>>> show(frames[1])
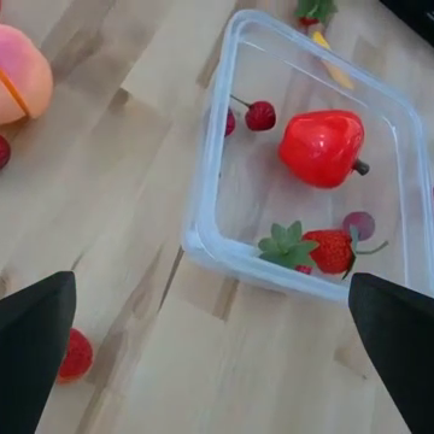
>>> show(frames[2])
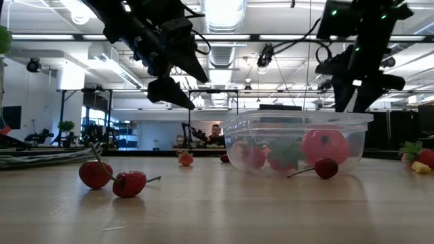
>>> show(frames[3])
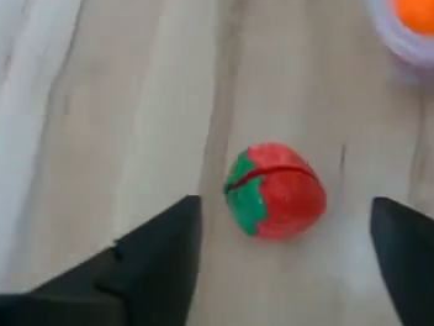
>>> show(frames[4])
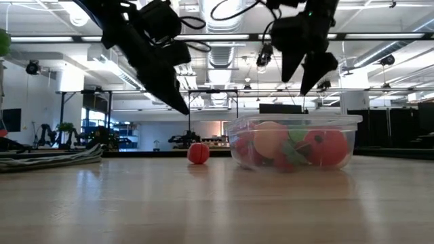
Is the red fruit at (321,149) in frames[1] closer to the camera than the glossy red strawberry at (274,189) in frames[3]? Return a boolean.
false
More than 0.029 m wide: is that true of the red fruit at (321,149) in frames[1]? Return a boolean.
true
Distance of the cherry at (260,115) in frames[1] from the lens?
about 0.287 m
